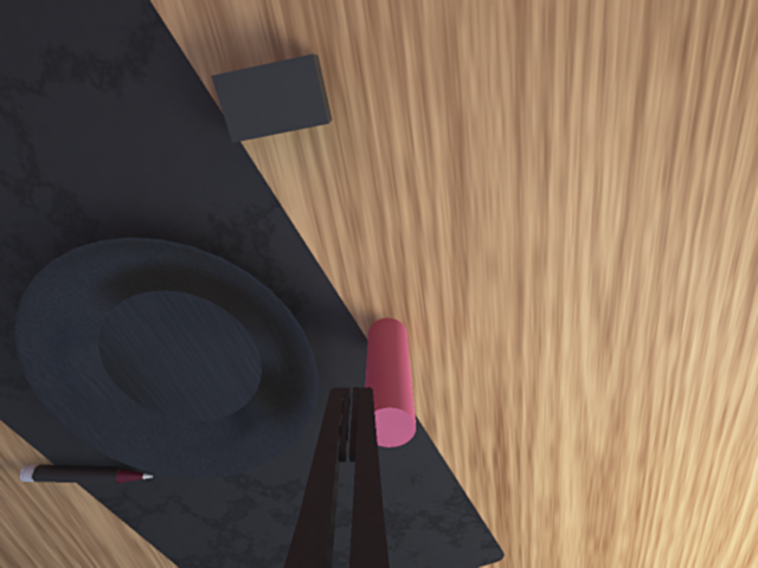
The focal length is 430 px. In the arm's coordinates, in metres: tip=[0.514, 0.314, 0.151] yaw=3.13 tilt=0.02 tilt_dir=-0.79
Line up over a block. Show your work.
Block: at (274, 98)
Where the gripper would land: (364, 257)
Offset right in the image: about -0.042 m
Offset up in the image: about 0.095 m
Image right, in the arm's axes = (cos(yaw), sin(yaw)) = (cos(3.13), sin(3.13)) = (-1.000, 0.012)
Image up, in the arm's axes = (-sin(yaw), cos(yaw)) = (-0.012, -1.000)
Move = offset right * image right + offset up * image up = -0.042 * (-1.000, 0.012) + 0.095 * (-0.012, -1.000) = (0.041, -0.096) m
New position = tip + move = (0.514, 0.314) + (0.041, -0.096) = (0.555, 0.218) m
Length of the move = sqrt(0.041^2 + (-0.096)^2) = 0.104 m
Lined up to begin with (within 0.02 m)? 0.104 >= 0.02, so no
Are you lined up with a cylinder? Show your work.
Cylinder: at (391, 382)
Where the gripper would land: (364, 257)
Offset right in the image: about 0.017 m
Offset up in the image: about -0.045 m
Image right, in the arm's axes = (cos(yaw), sin(yaw)) = (cos(3.13), sin(3.13)) = (-1.000, 0.012)
Image up, in the arm's axes = (-sin(yaw), cos(yaw)) = (-0.012, -1.000)
Move = offset right * image right + offset up * image up = 0.017 * (-1.000, 0.012) + (-0.045) * (-0.012, -1.000) = (-0.016, 0.045) m
New position = tip + move = (0.514, 0.314) + (-0.016, 0.045) = (0.498, 0.359) m
Length of the move = sqrt((-0.016)^2 + 0.045^2) = 0.048 m
Lined up (within 0.02 m)? 0.048 >= 0.02, so no
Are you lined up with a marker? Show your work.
Marker: at (79, 473)
Where the gripper would land: (364, 257)
Offset right in the image: about -0.234 m
Offset up in the image: about -0.185 m
Image right, in the arm's axes = (cos(yaw), sin(yaw)) = (cos(3.13), sin(3.13)) = (-1.000, 0.012)
Image up, in the arm's axes = (-sin(yaw), cos(yaw)) = (-0.012, -1.000)
Move = offset right * image right + offset up * image up = -0.234 * (-1.000, 0.012) + (-0.185) * (-0.012, -1.000) = (0.236, 0.182) m
New position = tip + move = (0.514, 0.314) + (0.236, 0.182) = (0.750, 0.496) m
Length of the move = sqrt(0.236^2 + 0.182^2) = 0.298 m
Lined up (within 0.02 m)? 0.298 >= 0.02, so no
